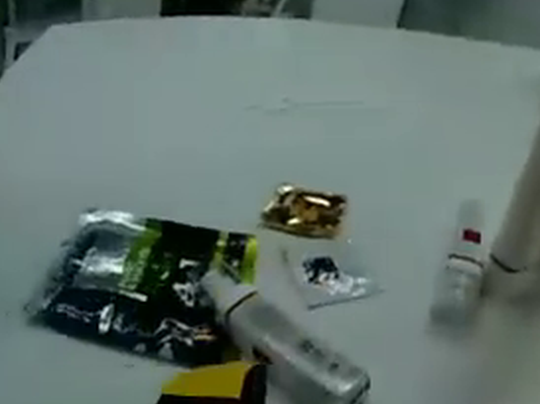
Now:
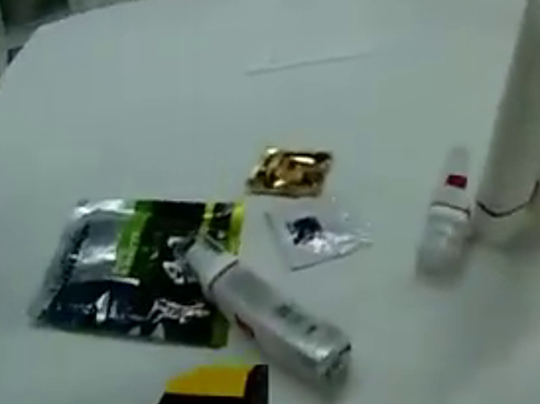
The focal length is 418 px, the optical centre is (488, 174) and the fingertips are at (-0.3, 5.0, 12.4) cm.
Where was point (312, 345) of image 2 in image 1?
[334, 382]
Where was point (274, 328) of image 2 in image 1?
[297, 363]
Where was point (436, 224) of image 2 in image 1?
[452, 275]
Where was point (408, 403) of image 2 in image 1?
out of view
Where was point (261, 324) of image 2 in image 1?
[283, 358]
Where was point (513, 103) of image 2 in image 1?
[536, 165]
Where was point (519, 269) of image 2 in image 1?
[529, 323]
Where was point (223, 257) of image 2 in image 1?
[241, 287]
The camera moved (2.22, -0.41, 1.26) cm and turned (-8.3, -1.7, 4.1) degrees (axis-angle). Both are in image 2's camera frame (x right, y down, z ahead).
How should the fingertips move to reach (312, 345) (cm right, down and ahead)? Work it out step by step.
In image 1: (334, 382)
Lens distortion: too large to triangulate
Depth ≈ 17.6 cm
Right of the camera ≈ -8.5 cm
Down from the camera ≈ 8.2 cm
Offset = (right, down, depth) − fingertips = (-8.5, 8.2, 17.6) − (-0.3, 5.0, 12.4) = (-8.2, 3.2, 5.2) cm
Would closing now pinch that exact spot? no
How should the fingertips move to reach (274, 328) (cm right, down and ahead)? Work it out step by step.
In image 1: (297, 363)
Lens distortion: too large to triangulate
Depth ≈ 17.8 cm
Right of the camera ≈ -10.6 cm
Down from the camera ≈ 7.6 cm
Offset = (right, down, depth) − fingertips = (-10.6, 7.6, 17.8) − (-0.3, 5.0, 12.4) = (-10.3, 2.6, 5.4) cm
Would closing now pinch that exact spot? no
